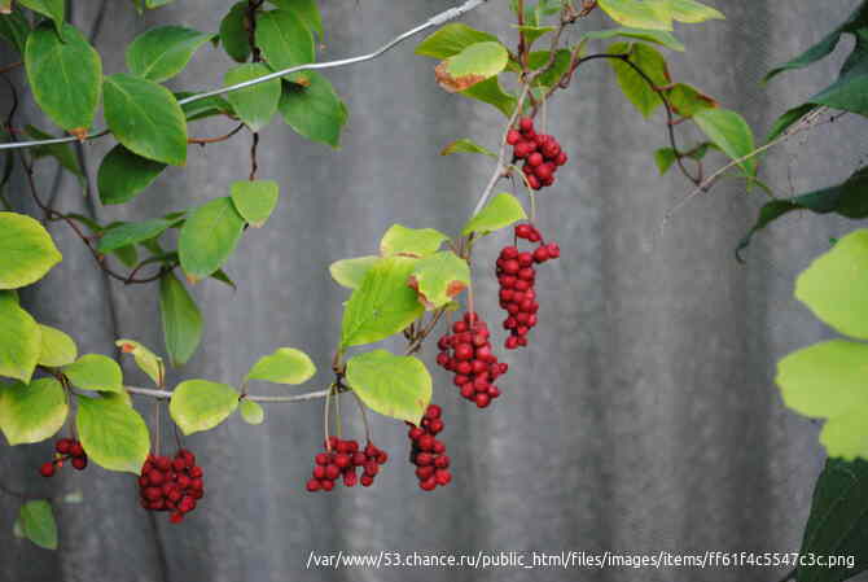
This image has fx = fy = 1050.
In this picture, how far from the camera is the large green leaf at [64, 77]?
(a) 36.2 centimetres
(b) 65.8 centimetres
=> (b)
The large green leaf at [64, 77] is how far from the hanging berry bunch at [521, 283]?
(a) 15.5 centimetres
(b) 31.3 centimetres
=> (b)
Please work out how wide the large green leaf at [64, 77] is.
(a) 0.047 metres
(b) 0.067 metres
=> (a)
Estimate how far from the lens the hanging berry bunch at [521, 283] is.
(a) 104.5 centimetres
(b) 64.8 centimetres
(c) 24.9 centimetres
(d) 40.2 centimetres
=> (b)
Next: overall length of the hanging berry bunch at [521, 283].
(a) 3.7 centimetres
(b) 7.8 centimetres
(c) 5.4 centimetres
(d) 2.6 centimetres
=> (b)
